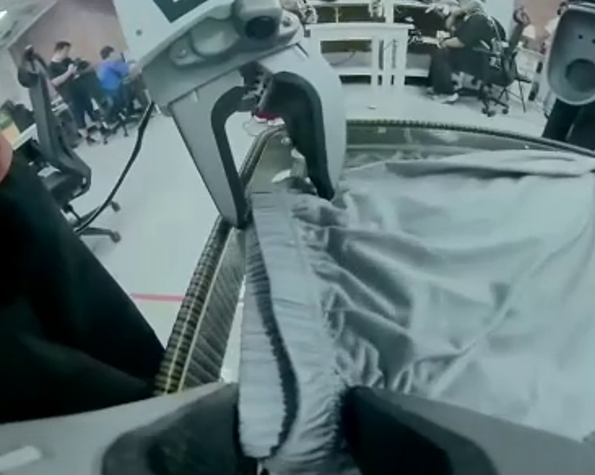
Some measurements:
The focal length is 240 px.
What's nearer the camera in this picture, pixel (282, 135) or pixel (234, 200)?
pixel (234, 200)
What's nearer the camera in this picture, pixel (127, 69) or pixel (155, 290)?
pixel (155, 290)
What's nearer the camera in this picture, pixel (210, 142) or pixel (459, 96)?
pixel (210, 142)
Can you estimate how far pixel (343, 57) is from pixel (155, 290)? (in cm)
365.1
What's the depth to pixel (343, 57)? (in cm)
304.0
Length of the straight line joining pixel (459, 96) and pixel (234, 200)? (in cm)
346.0
